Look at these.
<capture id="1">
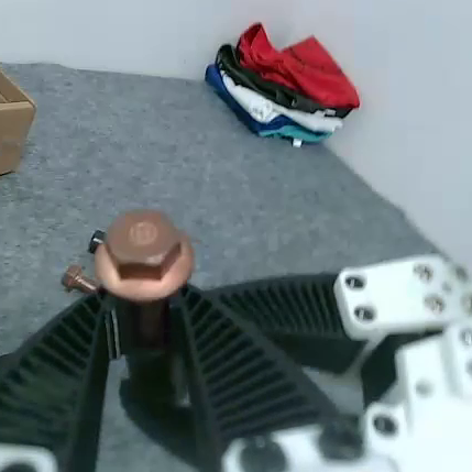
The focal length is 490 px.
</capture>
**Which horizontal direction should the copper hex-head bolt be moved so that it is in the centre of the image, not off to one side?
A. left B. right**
B

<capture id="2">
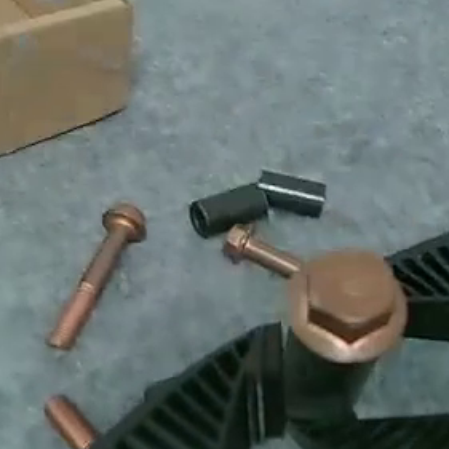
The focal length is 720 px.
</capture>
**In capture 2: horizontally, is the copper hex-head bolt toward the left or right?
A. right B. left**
A

